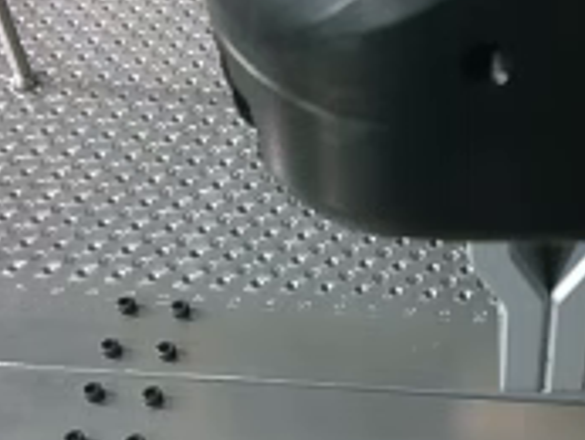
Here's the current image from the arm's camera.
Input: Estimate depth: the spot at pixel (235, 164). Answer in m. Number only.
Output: 0.678
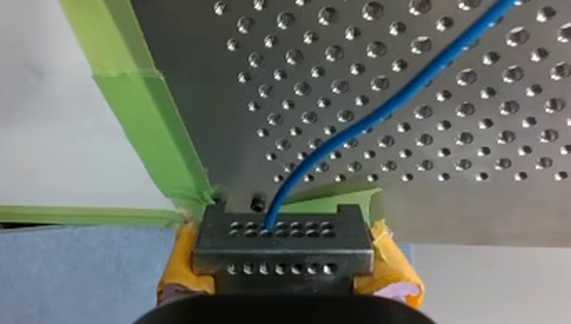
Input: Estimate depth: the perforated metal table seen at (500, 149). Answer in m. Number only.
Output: 0.278
